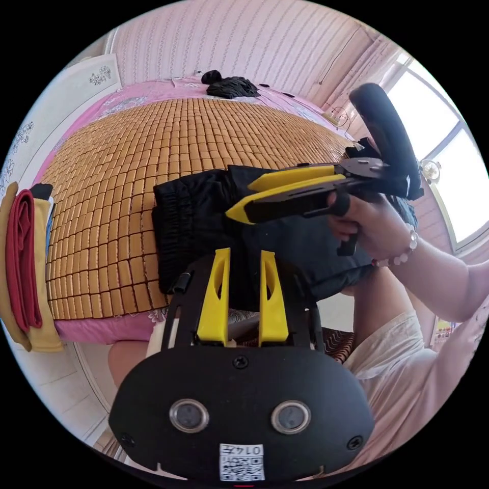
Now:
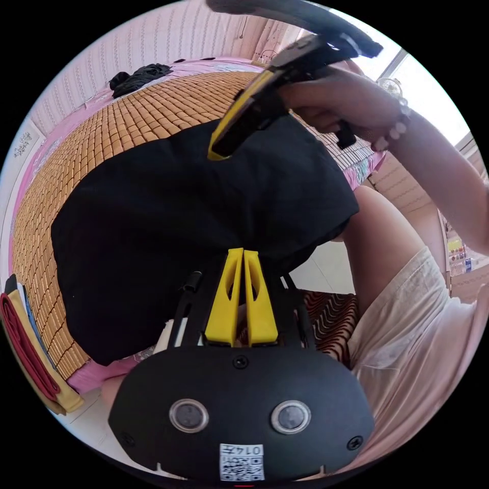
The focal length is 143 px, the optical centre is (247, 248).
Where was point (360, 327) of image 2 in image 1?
[354, 354]
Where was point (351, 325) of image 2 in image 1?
[348, 352]
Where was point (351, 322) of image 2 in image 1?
[348, 350]
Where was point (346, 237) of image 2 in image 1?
[357, 290]
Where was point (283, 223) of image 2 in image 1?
[332, 265]
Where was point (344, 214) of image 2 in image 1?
[364, 271]
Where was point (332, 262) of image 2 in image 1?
[331, 313]
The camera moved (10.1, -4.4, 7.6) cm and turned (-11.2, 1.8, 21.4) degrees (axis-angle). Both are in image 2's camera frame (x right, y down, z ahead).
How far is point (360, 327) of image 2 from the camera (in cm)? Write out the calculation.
Match in image 1: (354, 354)
Lens distortion: too large to triangulate
Depth by eye ≈ 16.8 cm
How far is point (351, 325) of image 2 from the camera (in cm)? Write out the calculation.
Match in image 1: (348, 352)
Lens distortion: too large to triangulate
Depth by eye ≈ 18.9 cm
